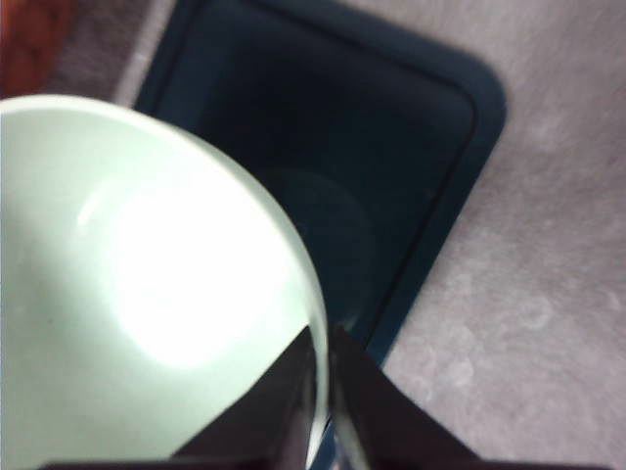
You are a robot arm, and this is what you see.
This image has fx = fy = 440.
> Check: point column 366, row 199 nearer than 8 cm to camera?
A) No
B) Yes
A) No
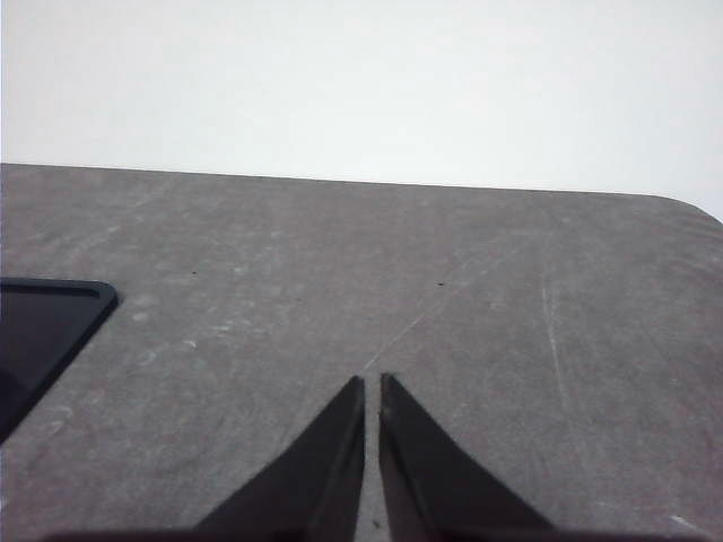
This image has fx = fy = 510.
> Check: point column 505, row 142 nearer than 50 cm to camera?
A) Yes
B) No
B) No
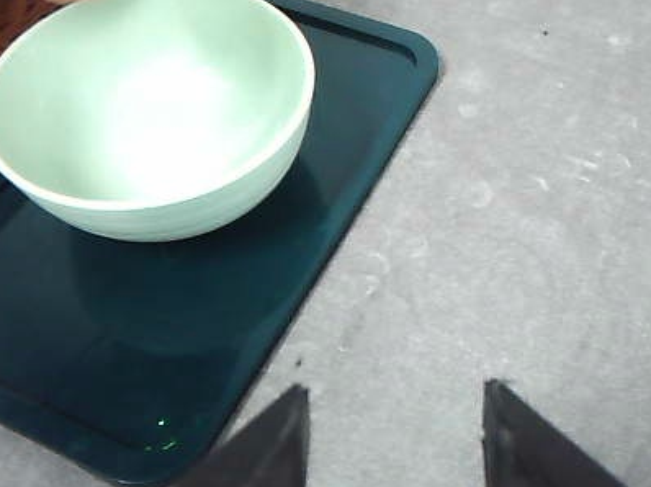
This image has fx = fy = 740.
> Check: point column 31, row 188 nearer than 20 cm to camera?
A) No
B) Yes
A) No
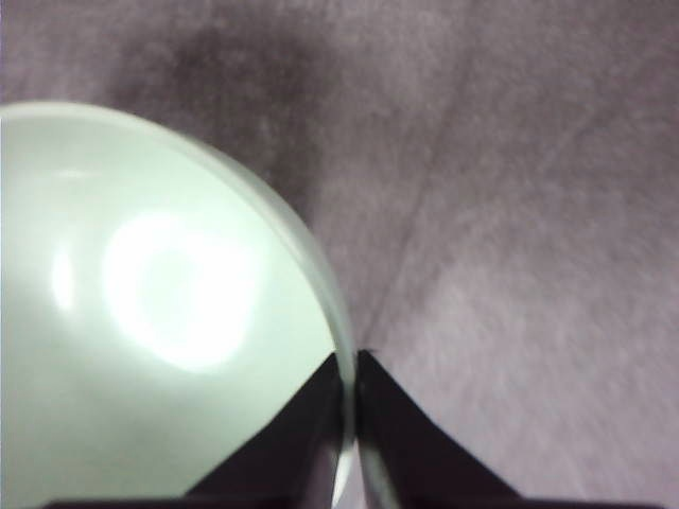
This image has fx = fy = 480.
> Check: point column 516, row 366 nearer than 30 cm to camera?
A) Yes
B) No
A) Yes
